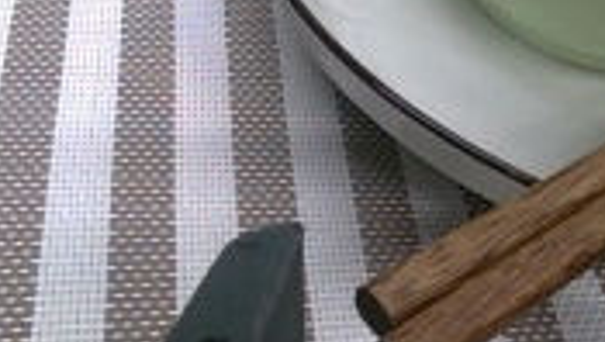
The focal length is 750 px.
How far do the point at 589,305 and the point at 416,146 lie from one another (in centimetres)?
4.7

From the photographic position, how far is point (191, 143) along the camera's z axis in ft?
0.51

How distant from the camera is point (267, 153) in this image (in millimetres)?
155

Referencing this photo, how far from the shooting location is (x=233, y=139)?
6.16 inches

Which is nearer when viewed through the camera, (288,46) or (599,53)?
(599,53)

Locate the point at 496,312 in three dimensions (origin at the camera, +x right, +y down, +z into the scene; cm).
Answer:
(2.2, 1.6, 8.2)

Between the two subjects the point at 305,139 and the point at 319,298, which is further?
the point at 305,139

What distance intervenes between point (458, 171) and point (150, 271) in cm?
5.6

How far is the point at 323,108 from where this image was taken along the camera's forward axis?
6.48 inches

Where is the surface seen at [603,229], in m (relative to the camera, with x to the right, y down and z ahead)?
(0.038, 0.007, 0.090)

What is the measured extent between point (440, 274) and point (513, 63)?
97mm

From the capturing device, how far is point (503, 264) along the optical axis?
8.6 centimetres

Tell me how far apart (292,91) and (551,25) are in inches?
2.24

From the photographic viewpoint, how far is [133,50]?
171 mm

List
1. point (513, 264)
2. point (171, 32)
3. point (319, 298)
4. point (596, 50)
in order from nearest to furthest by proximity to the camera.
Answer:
1. point (513, 264)
2. point (319, 298)
3. point (596, 50)
4. point (171, 32)

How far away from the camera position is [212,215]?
14.3 cm

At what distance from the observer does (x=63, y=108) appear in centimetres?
15.8
